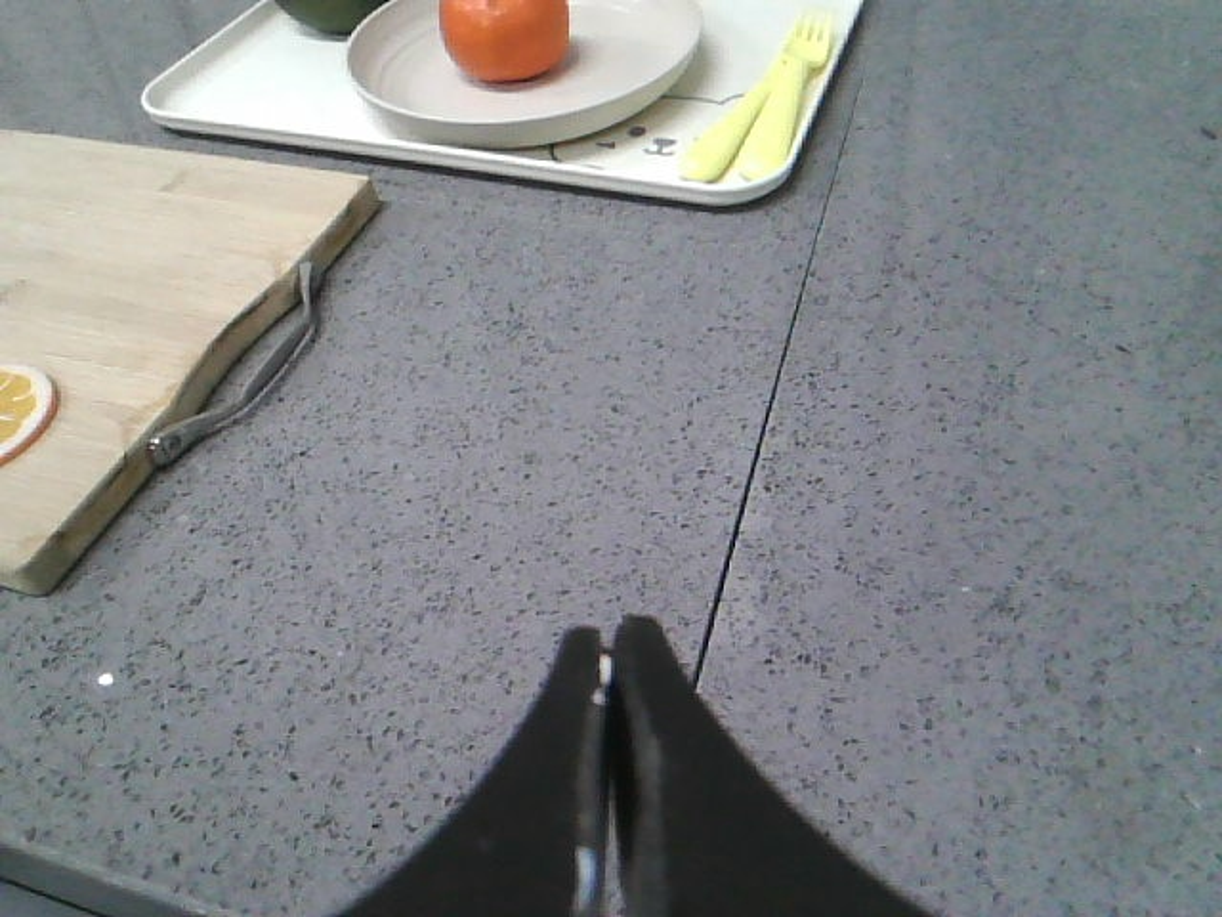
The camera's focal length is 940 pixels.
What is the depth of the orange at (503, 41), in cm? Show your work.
Physical size ≈ 6.8 cm
Endpoints: (443, 41), (568, 41)
Apparent size = 568 − 443 = 125 px
Distance from the camera = focal length × physical size / apparent size = 940 × 6.8 / 125 = 51.1 cm
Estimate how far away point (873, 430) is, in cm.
34.6
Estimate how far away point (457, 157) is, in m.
0.477
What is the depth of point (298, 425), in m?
0.369
